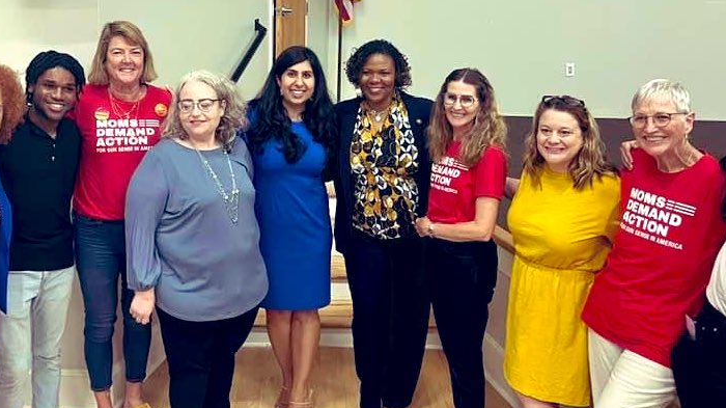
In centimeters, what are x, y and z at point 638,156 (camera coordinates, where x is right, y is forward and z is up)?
(71, 189, 12)

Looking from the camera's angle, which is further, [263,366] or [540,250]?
[263,366]

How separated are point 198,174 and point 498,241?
1304mm

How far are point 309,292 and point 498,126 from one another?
868 millimetres

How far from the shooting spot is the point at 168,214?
209 cm

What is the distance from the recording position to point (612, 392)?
183cm

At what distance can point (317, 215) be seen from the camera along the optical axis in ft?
8.14

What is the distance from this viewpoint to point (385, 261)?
250cm

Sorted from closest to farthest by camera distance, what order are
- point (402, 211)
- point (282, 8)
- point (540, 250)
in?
point (540, 250) → point (402, 211) → point (282, 8)

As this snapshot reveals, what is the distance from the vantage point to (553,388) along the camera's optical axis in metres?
2.11

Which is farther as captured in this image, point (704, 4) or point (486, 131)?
point (704, 4)

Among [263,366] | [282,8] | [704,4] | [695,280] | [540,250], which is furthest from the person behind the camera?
[704,4]

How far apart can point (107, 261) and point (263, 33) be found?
276 centimetres

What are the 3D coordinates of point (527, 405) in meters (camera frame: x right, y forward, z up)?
(0.49, 2.19, -0.60)

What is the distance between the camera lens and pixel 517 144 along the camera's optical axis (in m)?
5.56

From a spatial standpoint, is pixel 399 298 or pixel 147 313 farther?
pixel 399 298

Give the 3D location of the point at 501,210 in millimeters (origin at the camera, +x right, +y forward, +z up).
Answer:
(669, 3524, -30)

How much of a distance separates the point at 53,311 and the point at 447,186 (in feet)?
4.38

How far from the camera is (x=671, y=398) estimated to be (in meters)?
1.82

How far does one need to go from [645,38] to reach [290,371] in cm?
534

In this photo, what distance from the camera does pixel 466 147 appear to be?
2.24m

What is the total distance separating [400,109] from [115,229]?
3.43 ft

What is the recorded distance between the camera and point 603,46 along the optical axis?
265 inches
